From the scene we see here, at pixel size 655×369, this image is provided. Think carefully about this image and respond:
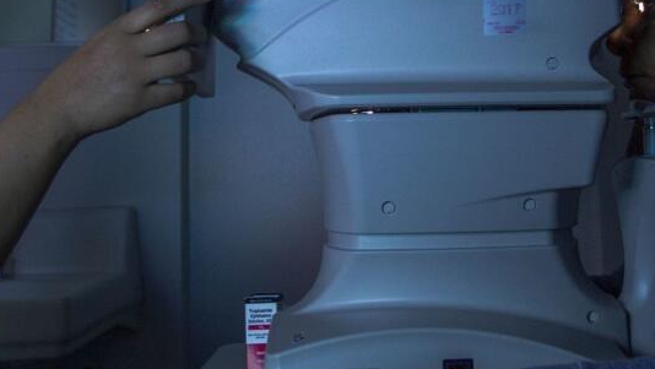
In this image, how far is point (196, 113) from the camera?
176 cm

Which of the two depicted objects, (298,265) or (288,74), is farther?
(298,265)

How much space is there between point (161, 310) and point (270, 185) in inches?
14.0

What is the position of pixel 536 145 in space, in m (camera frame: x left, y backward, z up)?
(-0.21, -0.74, 0.04)

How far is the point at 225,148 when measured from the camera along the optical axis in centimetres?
176

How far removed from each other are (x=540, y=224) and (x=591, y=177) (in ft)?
0.23

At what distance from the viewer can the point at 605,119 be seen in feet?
2.46

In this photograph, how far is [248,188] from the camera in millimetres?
1758

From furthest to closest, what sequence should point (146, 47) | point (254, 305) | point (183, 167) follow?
point (183, 167) > point (254, 305) > point (146, 47)

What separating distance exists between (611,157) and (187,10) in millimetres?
1252

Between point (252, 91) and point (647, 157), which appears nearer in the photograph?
point (647, 157)

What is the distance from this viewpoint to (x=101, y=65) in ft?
2.25

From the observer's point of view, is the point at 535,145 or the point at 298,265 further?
the point at 298,265

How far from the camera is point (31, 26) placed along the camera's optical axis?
71.0 inches

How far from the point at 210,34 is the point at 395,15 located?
0.21 meters

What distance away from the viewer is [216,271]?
1.77 metres

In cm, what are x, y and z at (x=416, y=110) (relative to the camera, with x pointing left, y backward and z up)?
(-9, -74, 7)

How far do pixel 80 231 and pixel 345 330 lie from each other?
114 centimetres

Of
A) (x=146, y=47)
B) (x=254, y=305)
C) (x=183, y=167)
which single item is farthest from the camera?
(x=183, y=167)

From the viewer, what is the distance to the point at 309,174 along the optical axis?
1742 mm

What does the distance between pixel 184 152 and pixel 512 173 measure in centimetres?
112

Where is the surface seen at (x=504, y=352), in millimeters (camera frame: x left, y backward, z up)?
(-162, -702, -150)

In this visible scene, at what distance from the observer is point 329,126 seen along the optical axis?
0.76 metres
